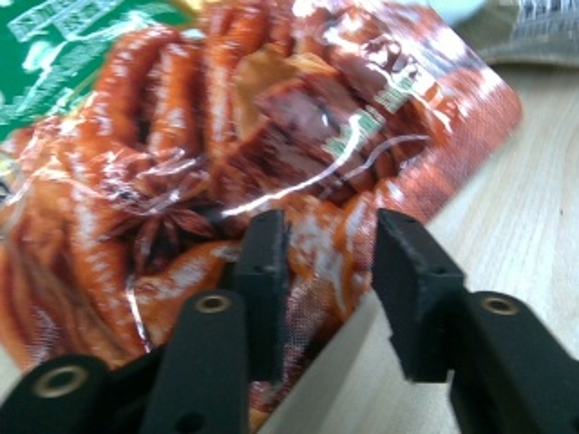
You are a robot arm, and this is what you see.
Question: How do the surface at (84, 172) and the surface at (190, 326) compare, which is closer to the camera?
Answer: surface at (190, 326)

Question: At what distance from the camera does the surface at (158, 187) appear, in meters? Roughly is fine. Digits only.
Answer: 0.09

Question: How much distance separates the camera from the glossy green-and-red foil seasoning pouch @ (212, 154), in meters? Roughly is fine. Digits only.
Answer: 0.09

Question: Depth check: is the surface at (386, 234) in front of the surface at (474, 125) from the camera's point of view?
Answer: yes

Question: Could you tell me how far apart the surface at (84, 172) and the glossy green-and-red foil seasoning pouch @ (212, 154) really are, in meters? Roughly is fine. Digits only.
Answer: 0.03

